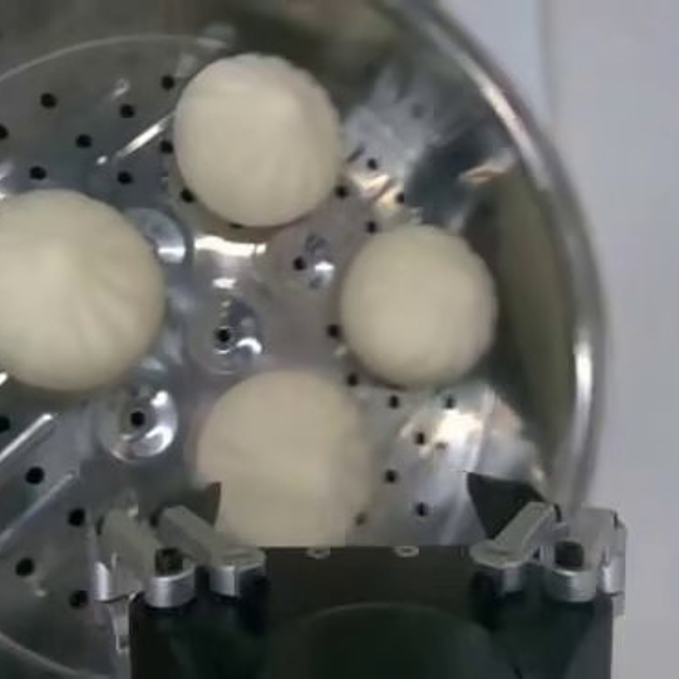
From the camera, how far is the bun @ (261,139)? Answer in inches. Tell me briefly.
The distance between the lens and the bun @ (261,139) is 9.8in.
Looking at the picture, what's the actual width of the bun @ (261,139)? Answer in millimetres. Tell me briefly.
Edge to edge, the bun @ (261,139) spans 72mm.
